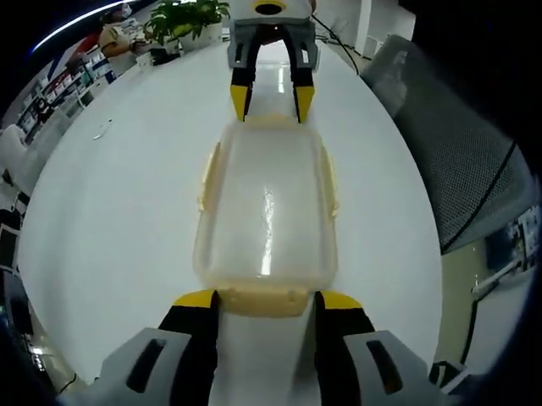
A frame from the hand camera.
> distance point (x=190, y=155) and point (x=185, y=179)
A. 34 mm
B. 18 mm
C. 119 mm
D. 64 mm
A
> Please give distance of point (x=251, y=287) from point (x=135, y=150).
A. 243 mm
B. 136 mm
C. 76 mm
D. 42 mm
A
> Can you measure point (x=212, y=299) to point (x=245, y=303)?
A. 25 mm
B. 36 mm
A
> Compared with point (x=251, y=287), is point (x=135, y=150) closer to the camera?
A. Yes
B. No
B
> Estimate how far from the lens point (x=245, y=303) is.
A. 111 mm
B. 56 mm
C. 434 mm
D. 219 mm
A
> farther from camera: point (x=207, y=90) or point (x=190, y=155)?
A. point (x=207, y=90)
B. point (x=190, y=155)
A
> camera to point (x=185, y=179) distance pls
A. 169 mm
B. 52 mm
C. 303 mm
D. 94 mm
A
